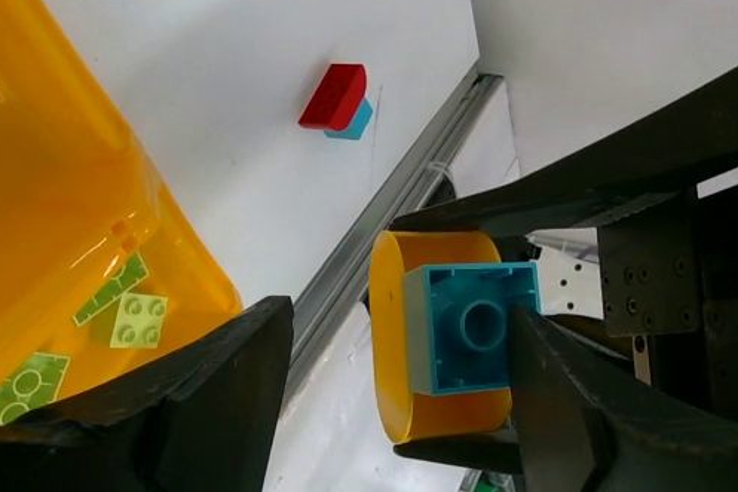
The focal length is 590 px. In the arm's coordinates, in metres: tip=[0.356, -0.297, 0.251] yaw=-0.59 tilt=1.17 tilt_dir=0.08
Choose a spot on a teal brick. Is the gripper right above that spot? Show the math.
Teal brick: at (471, 327)
Going straight down, the gripper lands at: (395, 312)
Error right in the image ≈ 0.013 m
Error up in the image ≈ -0.005 m
Image right, in the arm's axes = (cos(yaw), sin(yaw)) = (cos(-0.59), sin(-0.59)) = (0.831, -0.556)
Image up, in the arm's axes = (-sin(yaw), cos(yaw)) = (0.556, 0.831)
Move = error right × image right + error up × image up = 0.013 × (0.831, -0.556) + (-0.005) × (0.556, 0.831) = (0.008, -0.011) m
New position = tip + move = (0.356, -0.297) + (0.008, -0.011) = (0.364, -0.308) m
Distance to move = √(0.008² + (-0.011)²) = 0.014 m
Lined up (within 0.02 m)? 0.014 < 0.02, so yes
